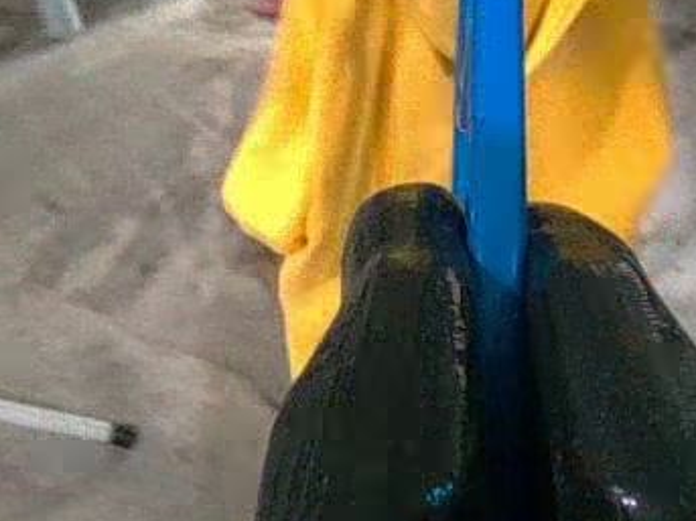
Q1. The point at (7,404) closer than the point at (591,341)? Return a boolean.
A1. False

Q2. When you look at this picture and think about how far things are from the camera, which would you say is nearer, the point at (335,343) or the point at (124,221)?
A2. point at (335,343)

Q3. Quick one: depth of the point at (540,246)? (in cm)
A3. 8.1

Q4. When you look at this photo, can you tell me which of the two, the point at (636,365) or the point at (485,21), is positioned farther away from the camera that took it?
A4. point at (485,21)

